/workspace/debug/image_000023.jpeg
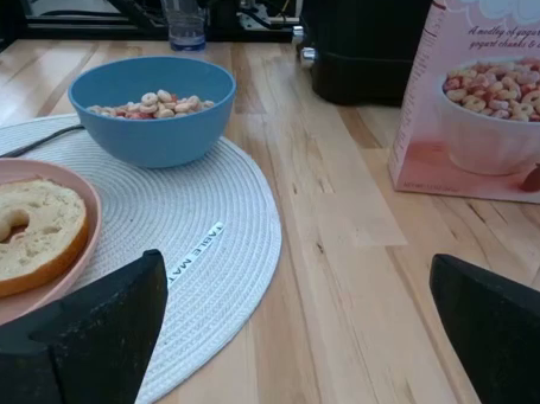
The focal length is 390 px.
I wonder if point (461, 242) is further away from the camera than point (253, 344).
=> yes
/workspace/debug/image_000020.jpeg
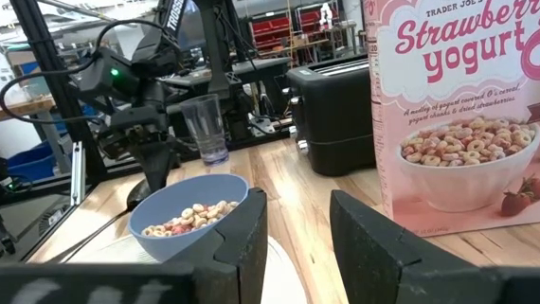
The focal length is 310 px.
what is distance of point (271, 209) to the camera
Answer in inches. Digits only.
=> 18.4
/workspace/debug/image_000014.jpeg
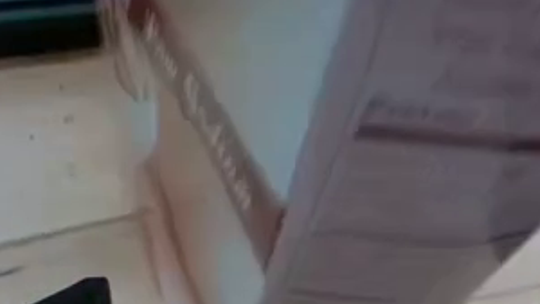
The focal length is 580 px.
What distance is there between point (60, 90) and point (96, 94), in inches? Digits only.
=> 0.6
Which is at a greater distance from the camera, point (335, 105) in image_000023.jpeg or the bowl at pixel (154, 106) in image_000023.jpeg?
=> point (335, 105) in image_000023.jpeg
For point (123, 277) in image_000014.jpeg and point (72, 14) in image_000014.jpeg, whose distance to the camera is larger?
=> point (72, 14) in image_000014.jpeg
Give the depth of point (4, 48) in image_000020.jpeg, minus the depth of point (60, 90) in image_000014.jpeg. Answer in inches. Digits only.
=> 74.0
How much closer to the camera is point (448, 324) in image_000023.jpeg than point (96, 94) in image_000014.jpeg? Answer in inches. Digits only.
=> 6.6
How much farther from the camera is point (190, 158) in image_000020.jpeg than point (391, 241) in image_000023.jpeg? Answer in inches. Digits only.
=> 17.4
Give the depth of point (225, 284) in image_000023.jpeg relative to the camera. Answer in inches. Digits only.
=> 10.8
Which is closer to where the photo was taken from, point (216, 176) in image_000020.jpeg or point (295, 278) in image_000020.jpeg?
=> point (295, 278) in image_000020.jpeg
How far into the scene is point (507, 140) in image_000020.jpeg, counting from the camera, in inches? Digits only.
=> 11.1
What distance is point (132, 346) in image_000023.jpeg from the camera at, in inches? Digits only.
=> 3.3
